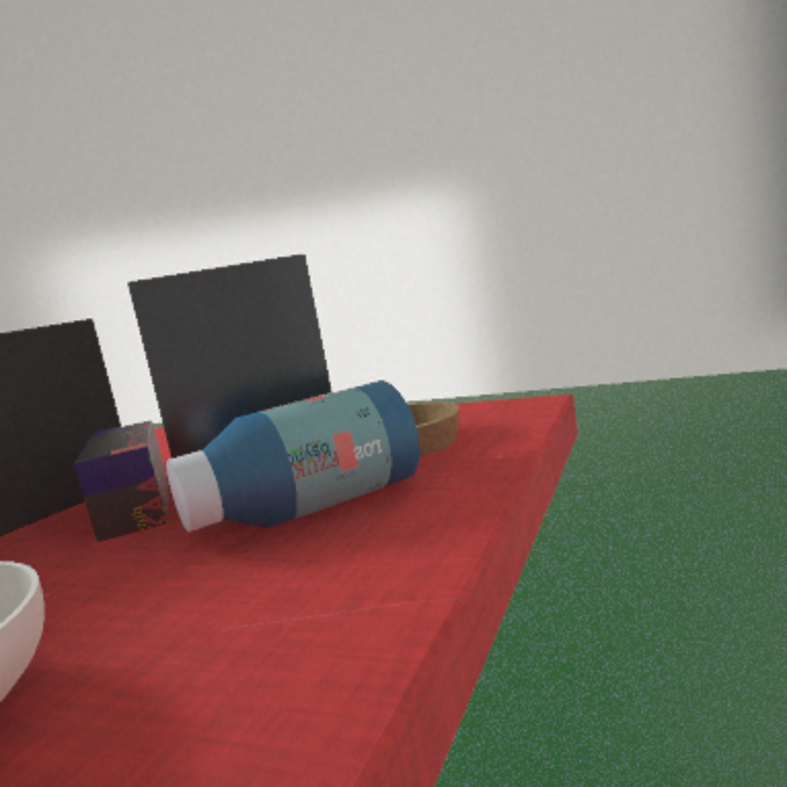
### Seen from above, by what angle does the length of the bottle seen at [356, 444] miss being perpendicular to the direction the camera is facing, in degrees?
approx. 30 deg

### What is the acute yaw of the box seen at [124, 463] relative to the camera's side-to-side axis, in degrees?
approx. 71 deg

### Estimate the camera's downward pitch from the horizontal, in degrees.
approx. 11 deg

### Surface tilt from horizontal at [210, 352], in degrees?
approx. 90 deg

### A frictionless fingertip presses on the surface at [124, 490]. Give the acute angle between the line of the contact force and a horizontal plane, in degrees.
approx. 0 deg

